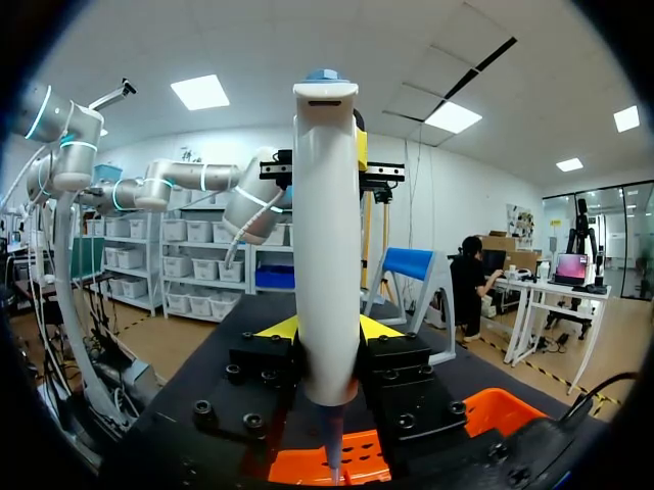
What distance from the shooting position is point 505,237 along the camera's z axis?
2883 millimetres

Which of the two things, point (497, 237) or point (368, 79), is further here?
point (497, 237)

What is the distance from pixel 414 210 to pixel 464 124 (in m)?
1.469

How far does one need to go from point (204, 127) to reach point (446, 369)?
138.88 inches

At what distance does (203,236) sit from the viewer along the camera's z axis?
2.074 meters

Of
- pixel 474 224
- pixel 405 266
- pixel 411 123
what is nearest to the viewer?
pixel 405 266

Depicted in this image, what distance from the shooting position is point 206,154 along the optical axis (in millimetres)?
2542

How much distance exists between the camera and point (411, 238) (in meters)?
2.910

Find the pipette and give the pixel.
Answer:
(325, 235)

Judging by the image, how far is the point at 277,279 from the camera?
6.913 ft

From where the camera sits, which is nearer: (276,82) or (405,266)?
(405,266)

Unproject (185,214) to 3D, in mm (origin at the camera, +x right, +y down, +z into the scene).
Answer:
(-1959, -325, 2409)

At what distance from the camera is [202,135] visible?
2519mm

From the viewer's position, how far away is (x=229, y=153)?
2.591m

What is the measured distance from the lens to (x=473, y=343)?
1.725 meters

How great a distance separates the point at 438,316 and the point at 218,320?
258.6 centimetres

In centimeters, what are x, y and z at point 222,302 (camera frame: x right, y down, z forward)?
(-116.3, 67.8, 202.1)

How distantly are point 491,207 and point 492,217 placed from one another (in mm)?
191
